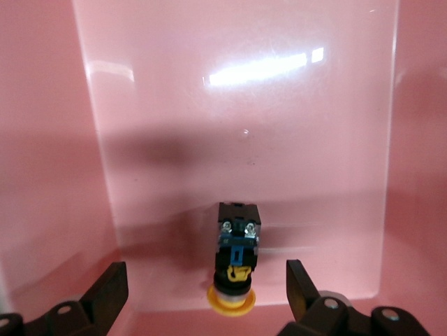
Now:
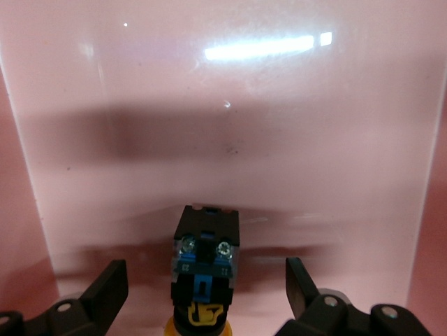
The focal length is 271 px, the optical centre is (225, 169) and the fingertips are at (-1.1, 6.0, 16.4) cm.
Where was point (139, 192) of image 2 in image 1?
[186, 195]
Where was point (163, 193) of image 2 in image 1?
[203, 194]
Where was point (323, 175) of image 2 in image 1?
[314, 177]
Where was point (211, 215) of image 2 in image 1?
[238, 207]
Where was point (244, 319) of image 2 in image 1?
[263, 287]
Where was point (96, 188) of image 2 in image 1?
[155, 192]
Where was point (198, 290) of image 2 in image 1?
[234, 257]
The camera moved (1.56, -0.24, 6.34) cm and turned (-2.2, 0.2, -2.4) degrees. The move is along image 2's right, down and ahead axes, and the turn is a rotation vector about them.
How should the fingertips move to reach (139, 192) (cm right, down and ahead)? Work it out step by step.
In image 1: (186, 195)
Lens distortion: small
Corrected for the turn = (186, 195) rotated by (2.2, -0.2, 2.4) degrees = (184, 183)
Shift in x = 184 - 139 = 45 px
Pixels from centre = 184 - 225 = -41 px
Depth = (focal length × move right - pixels from centre × move ahead) / shift = (271 × 1.56 - (-41) × 6.34) / 45 = (422.76 - (-259.94)) / 45 = 682.7 / 45 = 15.2 cm
Right of the camera = (x - centre x) × depth / focal length = (139 - 225) × 15.2 / 271 = -4.8 cm
Down from the camera = (y - centre y) × depth / focal length = (192 - 169) × 15.2 / 271 = 1.3 cm
From the fingertips = (right, down, depth) - fingertips = (-4.8, 1.3, 15.2) - (-1.1, 6.0, 16.4) = (-3.7, -4.7, -1.2) cm
Would the fingertips close on that exact spot? no
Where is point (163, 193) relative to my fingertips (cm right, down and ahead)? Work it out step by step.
In image 1: (203, 194)
Lens distortion: small
Corrected for the turn = (203, 194) rotated by (2.2, -0.2, 2.4) degrees = (201, 183)
Shift in x = 201 - 163 = 38 px
Pixels from centre = 201 - 225 = -24 px
Depth = (focal length × move right - pixels from centre × move ahead) / shift = (271 × 1.56 - (-24) × 6.34) / 38 = (422.76 - (-152.16)) / 38 = 574.92 / 38 = 15.1 cm
Right of the camera = (x - centre x) × depth / focal length = (163 - 225) × 15.1 / 271 = -3.5 cm
Down from the camera = (y - centre y) × depth / focal length = (193 - 169) × 15.1 / 271 = 1.3 cm
From the fingertips = (right, down, depth) - fingertips = (-3.5, 1.3, 15.1) - (-1.1, 6.0, 16.4) = (-2.4, -4.7, -1.3) cm
Would the fingertips close on that exact spot? no
